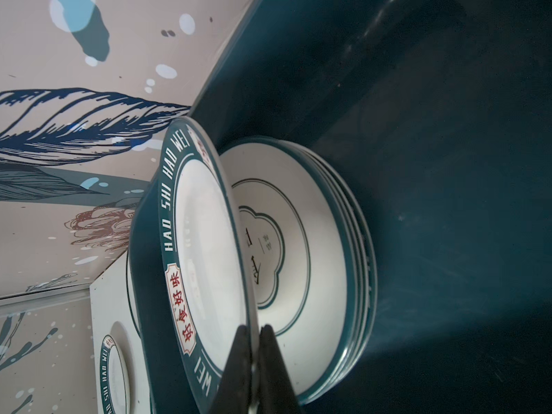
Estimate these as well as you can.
Measured in 3D, the distance from the lettered plate at (208, 251) to the point at (38, 34) is 163 mm.
From where the picture was taken, the lettered plate at (208, 251) is about 173 mm away.
A straight line from the point at (500, 77) to the point at (149, 206) would be 268 mm long.
